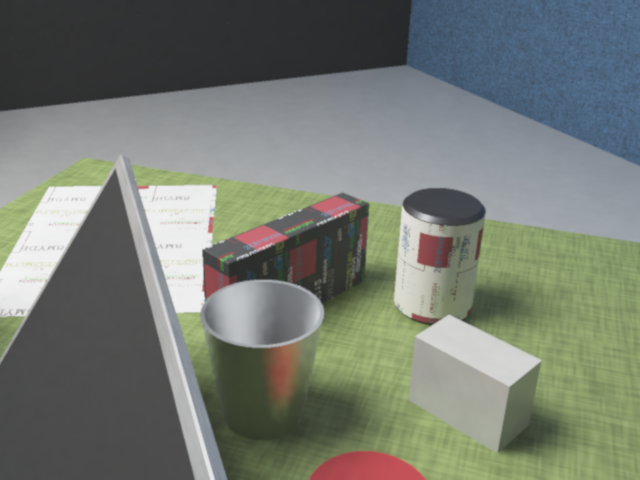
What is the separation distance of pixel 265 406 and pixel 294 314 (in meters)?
0.077

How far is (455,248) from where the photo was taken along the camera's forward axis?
0.653 metres

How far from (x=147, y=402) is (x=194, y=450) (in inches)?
2.33

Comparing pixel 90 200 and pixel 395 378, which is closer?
pixel 395 378

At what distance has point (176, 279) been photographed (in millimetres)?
754

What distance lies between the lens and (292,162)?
2.950 meters

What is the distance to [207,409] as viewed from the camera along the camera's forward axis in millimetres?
582

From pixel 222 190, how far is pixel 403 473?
51.8 centimetres

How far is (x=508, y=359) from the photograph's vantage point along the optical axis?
0.548 m

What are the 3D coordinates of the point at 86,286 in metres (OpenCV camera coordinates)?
(-0.152, 0.030, 0.486)

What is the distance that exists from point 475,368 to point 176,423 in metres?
0.285

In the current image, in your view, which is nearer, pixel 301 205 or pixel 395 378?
pixel 395 378

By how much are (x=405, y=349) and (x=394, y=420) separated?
95 mm

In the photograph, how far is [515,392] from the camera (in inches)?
20.96

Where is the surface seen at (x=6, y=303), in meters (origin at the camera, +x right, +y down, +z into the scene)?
(-0.296, 0.060, 0.706)

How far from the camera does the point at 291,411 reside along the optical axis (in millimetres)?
547

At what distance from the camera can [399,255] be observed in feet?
2.267

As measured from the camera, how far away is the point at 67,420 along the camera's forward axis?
0.414 meters

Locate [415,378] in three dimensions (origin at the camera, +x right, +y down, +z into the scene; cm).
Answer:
(7.4, 10.8, 58.5)

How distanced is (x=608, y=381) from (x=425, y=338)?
0.580 feet
